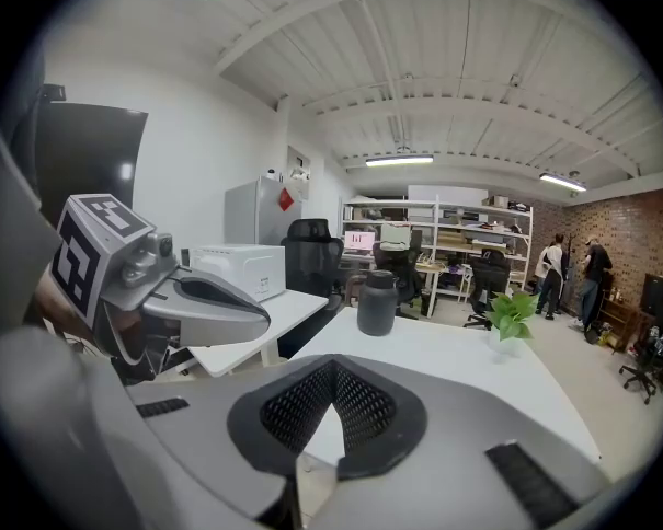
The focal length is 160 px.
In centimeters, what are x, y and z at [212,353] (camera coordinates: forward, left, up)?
(36.6, 32.9, -24.1)

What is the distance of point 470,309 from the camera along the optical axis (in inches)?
90.40

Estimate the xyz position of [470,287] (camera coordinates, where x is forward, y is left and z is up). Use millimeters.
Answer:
(2483, -2554, -411)

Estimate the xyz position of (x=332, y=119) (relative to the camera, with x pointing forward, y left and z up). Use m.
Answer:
(1.897, -0.005, 2.048)

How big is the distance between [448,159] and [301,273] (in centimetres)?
366.0

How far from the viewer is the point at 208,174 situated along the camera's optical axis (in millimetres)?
1121

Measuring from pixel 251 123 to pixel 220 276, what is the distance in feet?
5.71

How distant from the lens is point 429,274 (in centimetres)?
281.7

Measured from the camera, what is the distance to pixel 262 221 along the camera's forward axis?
3.780 feet

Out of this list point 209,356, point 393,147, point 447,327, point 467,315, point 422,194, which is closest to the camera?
point 209,356

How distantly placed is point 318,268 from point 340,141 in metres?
2.80

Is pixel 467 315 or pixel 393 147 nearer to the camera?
pixel 467 315

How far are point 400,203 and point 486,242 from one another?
5.967 ft

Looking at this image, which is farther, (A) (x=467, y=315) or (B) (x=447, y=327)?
(A) (x=467, y=315)

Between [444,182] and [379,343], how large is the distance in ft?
13.63

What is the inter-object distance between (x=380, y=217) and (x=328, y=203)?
1.48 metres

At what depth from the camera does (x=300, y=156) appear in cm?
189.0

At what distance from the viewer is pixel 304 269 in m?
1.23

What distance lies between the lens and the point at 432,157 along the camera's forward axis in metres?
2.14

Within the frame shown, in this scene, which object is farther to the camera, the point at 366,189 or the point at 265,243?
the point at 366,189

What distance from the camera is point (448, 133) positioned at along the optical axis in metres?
1.92

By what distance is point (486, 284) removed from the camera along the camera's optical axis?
1.47 m

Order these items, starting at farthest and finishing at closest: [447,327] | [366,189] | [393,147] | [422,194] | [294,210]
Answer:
[366,189] → [422,194] → [393,147] → [294,210] → [447,327]
